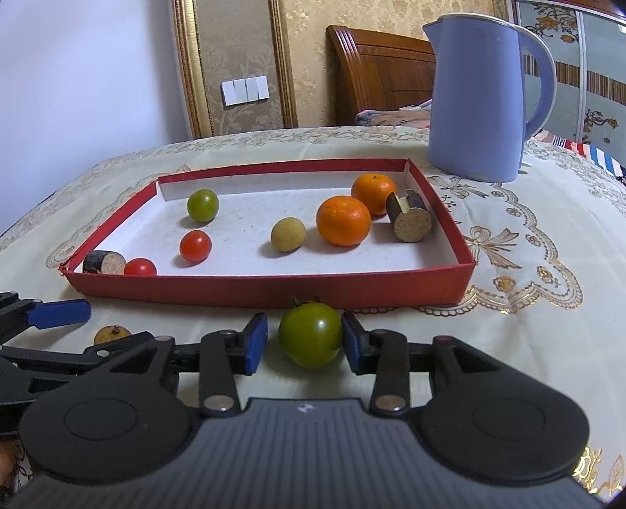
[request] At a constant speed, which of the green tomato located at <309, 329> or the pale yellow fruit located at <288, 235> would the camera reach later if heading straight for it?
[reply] The pale yellow fruit.
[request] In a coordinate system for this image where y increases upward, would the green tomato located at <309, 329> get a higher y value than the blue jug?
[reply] No.
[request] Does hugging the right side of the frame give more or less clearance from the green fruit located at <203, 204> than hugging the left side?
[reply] More.
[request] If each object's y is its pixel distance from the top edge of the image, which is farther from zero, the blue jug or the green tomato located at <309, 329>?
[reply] The green tomato.
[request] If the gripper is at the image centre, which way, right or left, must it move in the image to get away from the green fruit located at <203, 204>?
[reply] Right.
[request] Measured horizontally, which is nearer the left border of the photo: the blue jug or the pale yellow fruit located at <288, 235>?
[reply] The pale yellow fruit.
